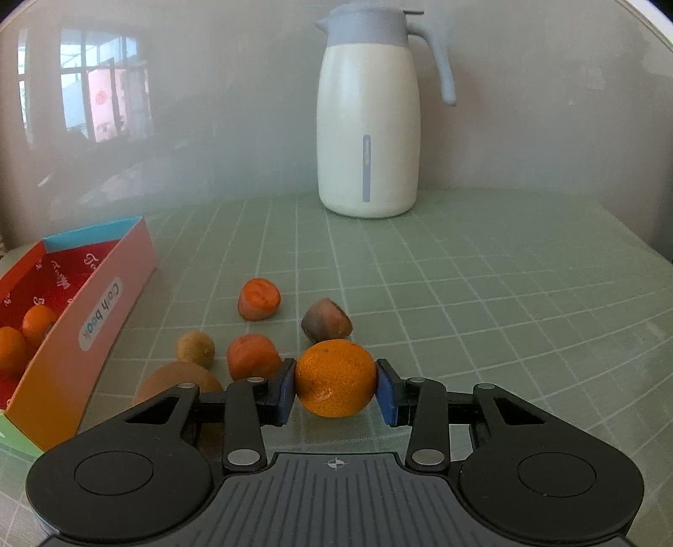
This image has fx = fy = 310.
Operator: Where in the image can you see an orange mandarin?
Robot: x=335, y=378
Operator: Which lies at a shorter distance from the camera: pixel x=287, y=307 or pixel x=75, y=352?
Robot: pixel x=75, y=352
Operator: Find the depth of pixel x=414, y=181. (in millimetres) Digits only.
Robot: 374
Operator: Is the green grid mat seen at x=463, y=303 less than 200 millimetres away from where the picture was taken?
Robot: No.
